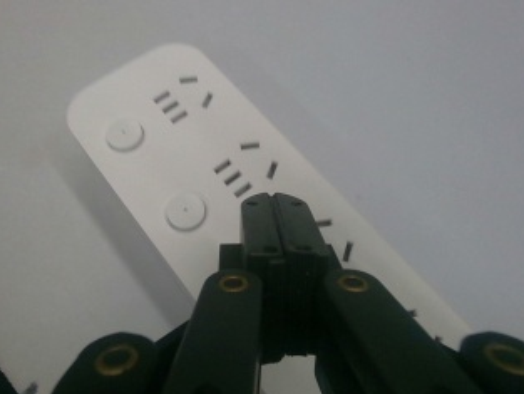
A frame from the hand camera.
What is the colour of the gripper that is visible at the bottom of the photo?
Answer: The gripper is black.
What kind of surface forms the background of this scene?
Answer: A plain, pale grey surface
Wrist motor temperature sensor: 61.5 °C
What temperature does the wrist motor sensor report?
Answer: The wrist motor sensor reports a temperature of 61.5 °C.
Could you estimate how far the round button at pixel (184,210) is from the camera? Report lengths in centimeters.
Answer: Approximately 13.5 cm.
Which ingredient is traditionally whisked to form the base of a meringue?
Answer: Egg whites
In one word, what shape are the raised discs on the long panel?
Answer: Round
How wide is the round button at pixel (184,210), so I know how far to open the claw? Report lengths in centimeters.
Answer: Somewhere near 1.5 cm.
